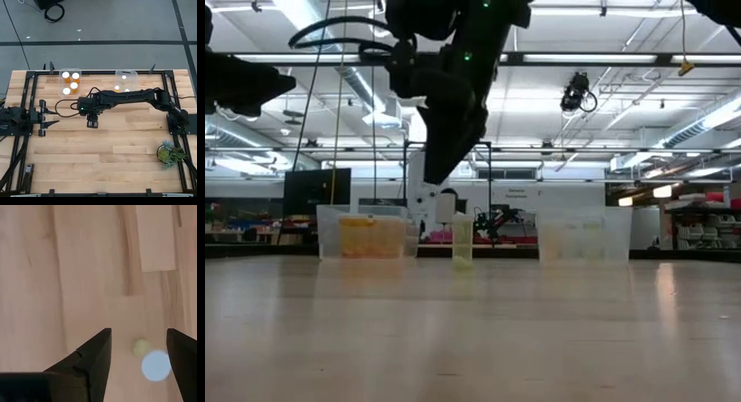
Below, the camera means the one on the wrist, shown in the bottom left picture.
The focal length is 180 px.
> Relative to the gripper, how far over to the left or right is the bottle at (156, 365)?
The left/right gap between the gripper fingers and the bottle at (156, 365) measures 0.016 m to the right.
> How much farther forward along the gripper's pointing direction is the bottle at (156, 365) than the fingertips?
Along the tool axis, the bottle at (156, 365) sits beyond the tool tip by 0.027 m.
